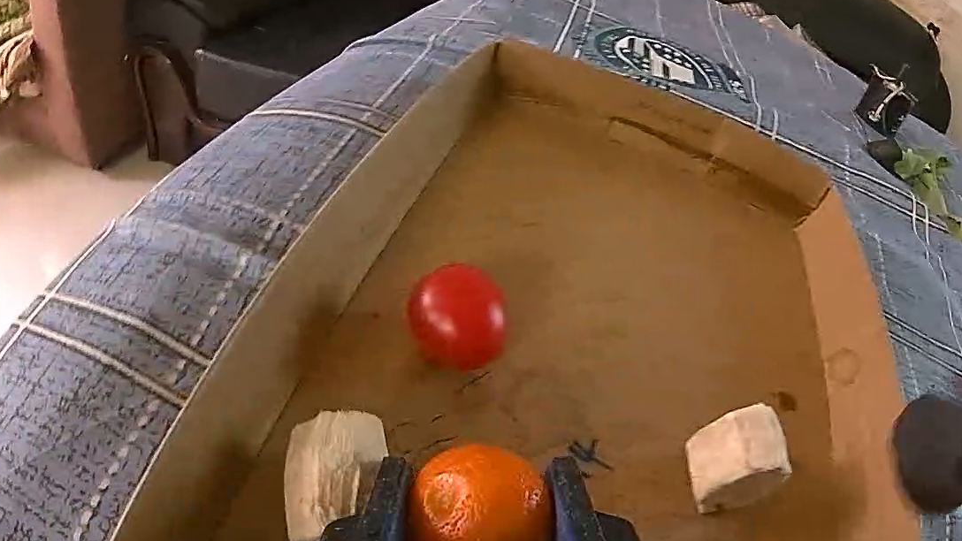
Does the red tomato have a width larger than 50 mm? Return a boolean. False
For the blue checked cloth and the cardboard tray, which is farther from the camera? The cardboard tray
